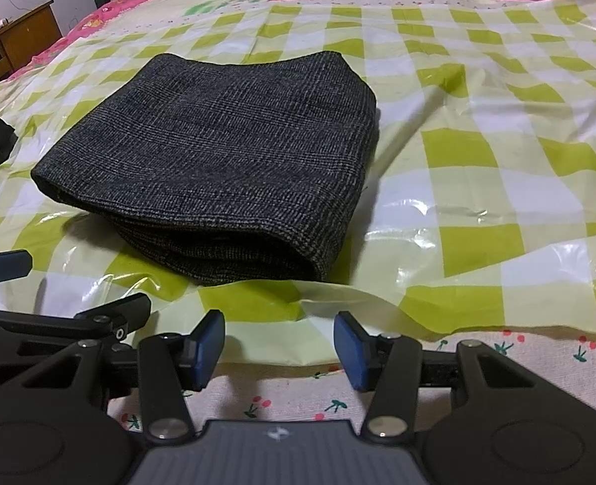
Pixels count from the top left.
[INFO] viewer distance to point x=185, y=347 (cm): 9.2
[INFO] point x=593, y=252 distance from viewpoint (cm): 16.0
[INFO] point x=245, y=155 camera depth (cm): 24.2
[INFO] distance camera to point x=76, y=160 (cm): 21.8
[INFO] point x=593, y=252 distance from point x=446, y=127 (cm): 16.6
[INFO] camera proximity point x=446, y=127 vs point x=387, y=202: point x=387, y=202
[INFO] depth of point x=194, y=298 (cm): 18.7
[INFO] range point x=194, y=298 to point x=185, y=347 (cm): 9.8
